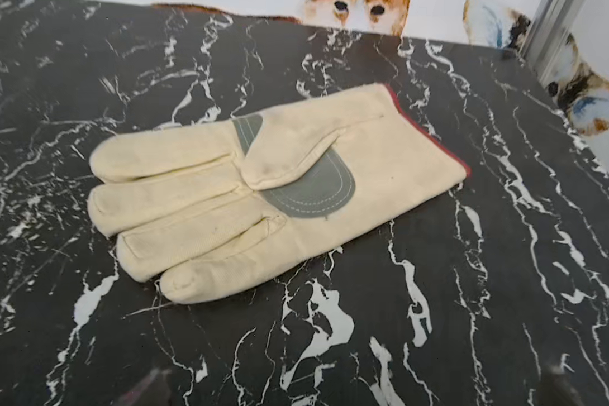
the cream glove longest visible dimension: 0.252 meters.
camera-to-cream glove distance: 0.252 meters.
